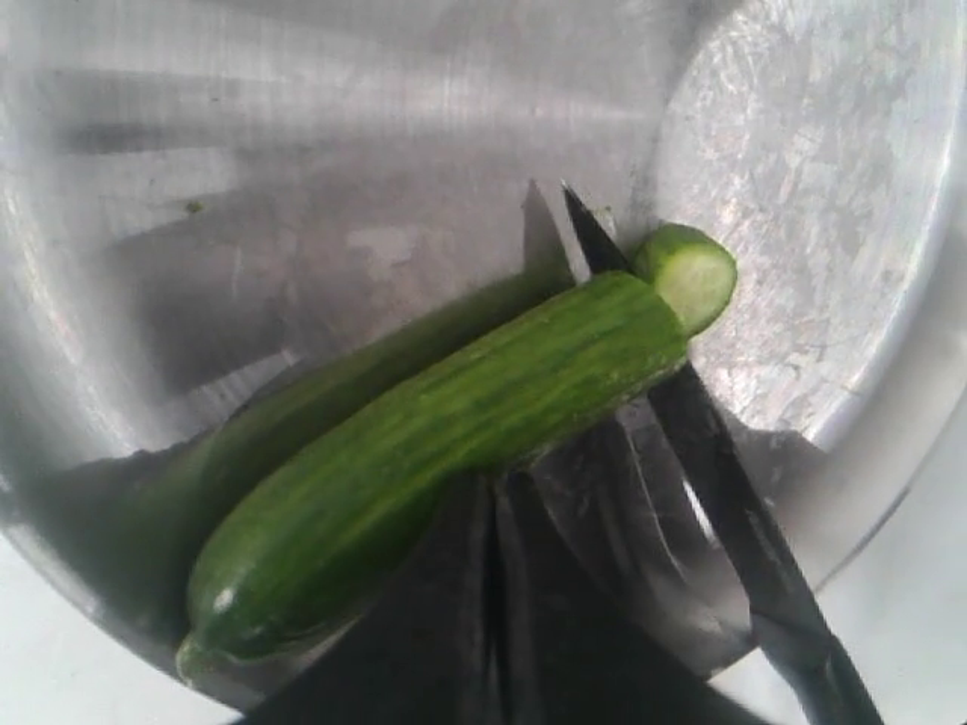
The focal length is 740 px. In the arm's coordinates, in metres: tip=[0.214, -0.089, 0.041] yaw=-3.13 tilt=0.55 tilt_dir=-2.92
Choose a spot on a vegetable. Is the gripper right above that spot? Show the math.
Vegetable: pixel (452, 446)
Spot straight below the gripper: (418, 465)
Gap right in the picture ≈ -0.008 m (measured in the arm's xy plane; from this camera angle, the point appears right of the landing spot)
Gap up in the picture ≈ 0.016 m
Picture right, in the arm's axes = (cos(yaw), sin(yaw)) = (cos(-3.13), sin(-3.13)) = (-1.000, -0.012)
Picture up, in the arm's axes = (-sin(yaw), cos(yaw)) = (0.012, -1.000)
Move = gap right * picture right + gap up * picture up = -0.008 * (-1.000, -0.012) + 0.016 * (0.012, -1.000) = (0.008, -0.016) m
New position = tip + move = (0.214, -0.089) + (0.008, -0.016) = (0.222, -0.105) m
Length of the move = sqrt(0.008^2 + (-0.016)^2) = 0.018 m
Lined up (within 0.02 m)? 0.018 < 0.02, so yes
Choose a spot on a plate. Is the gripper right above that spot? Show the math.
Plate: pixel (816, 182)
Spot straight below the gripper: (418, 465)
Gap right in the picture ≈ 0.105 m
Gap up in the picture ≈ 0.050 m
Picture right, in the arm's axes = (cos(yaw), sin(yaw)) = (cos(-3.13), sin(-3.13)) = (-1.000, -0.012)
Picture up, in the arm's axes = (-sin(yaw), cos(yaw)) = (0.012, -1.000)
Move = gap right * picture right + gap up * picture up = 0.105 * (-1.000, -0.012) + 0.050 * (0.012, -1.000) = (-0.104, -0.051) m
New position = tip + move = (0.214, -0.089) + (-0.104, -0.051) = (0.110, -0.140) m
Length of the move = sqrt((-0.104)^2 + (-0.051)^2) = 0.116 m
Lined up (within 0.02 m)? 0.116 >= 0.02, so no
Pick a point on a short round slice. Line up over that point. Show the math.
Short round slice: pixel (688, 272)
Spot straight below the gripper: (418, 465)
Gap right in the picture ≈ 0.052 m
Gap up in the picture ≈ 0.034 m
Picture right, in the arm's axes = (cos(yaw), sin(yaw)) = (cos(-3.13), sin(-3.13)) = (-1.000, -0.012)
Picture up, in the arm's axes = (-sin(yaw), cos(yaw)) = (0.012, -1.000)
Move = gap right * picture right + gap up * picture up = 0.052 * (-1.000, -0.012) + 0.034 * (0.012, -1.000) = (-0.052, -0.035) m
New position = tip + move = (0.214, -0.089) + (-0.052, -0.035) = (0.162, -0.124) m
Length of the move = sqrt((-0.052)^2 + (-0.035)^2) = 0.063 m
Already lined up (within 0.02 m)? 0.063 >= 0.02, so no
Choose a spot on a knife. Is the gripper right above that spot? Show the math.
Knife: pixel (710, 452)
Spot straight below the gripper: (418, 465)
Gap right in the picture ≈ 0.056 m
Gap up in the picture ≈ -0.003 m
Picture right, in the arm's axes = (cos(yaw), sin(yaw)) = (cos(-3.13), sin(-3.13)) = (-1.000, -0.012)
Picture up, in the arm's axes = (-sin(yaw), cos(yaw)) = (0.012, -1.000)
Move = gap right * picture right + gap up * picture up = 0.056 * (-1.000, -0.012) + (-0.003) * (0.012, -1.000) = (-0.056, 0.002) m
New position = tip + move = (0.214, -0.089) + (-0.056, 0.002) = (0.158, -0.087) m
Length of the move = sqrt((-0.056)^2 + 0.002^2) = 0.056 m
Lined up (within 0.02 m)? 0.056 >= 0.02, so no
